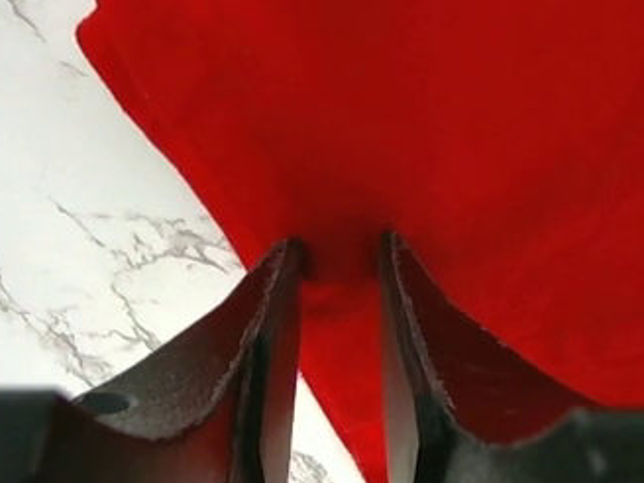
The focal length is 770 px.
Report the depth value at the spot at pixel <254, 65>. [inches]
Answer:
approx. 5.4 in
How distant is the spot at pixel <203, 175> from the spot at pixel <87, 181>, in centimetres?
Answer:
approx. 2.8 cm
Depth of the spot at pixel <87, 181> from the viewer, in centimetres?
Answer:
approx. 16.4 cm
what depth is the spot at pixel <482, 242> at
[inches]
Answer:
approx. 5.8 in
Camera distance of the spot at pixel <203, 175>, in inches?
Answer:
approx. 6.0 in
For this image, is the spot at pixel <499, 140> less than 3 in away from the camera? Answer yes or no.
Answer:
no
